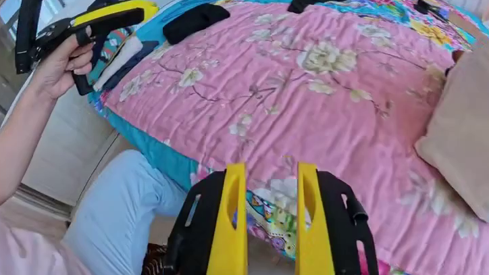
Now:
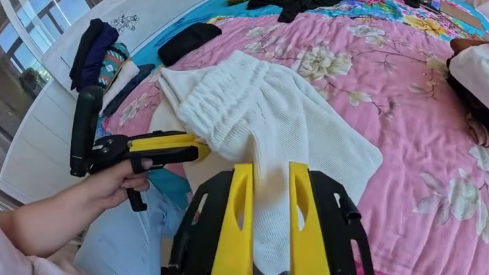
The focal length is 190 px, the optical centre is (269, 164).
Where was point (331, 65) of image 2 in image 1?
[336, 61]
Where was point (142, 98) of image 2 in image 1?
[144, 75]
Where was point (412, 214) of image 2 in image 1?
[395, 204]
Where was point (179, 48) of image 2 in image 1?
[185, 28]
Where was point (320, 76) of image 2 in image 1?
[325, 70]
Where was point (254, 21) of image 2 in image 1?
[263, 7]
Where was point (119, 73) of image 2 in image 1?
[122, 48]
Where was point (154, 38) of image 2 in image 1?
[159, 14]
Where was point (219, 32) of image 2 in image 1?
[227, 14]
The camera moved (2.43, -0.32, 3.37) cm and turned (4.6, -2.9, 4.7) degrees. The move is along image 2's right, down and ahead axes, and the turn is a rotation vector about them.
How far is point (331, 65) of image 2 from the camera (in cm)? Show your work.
In image 1: (336, 61)
Lens distortion: too large to triangulate
Depth ≈ 48.3 cm
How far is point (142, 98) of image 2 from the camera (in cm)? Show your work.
In image 1: (144, 75)
Lens distortion: too large to triangulate
Depth ≈ 65.5 cm
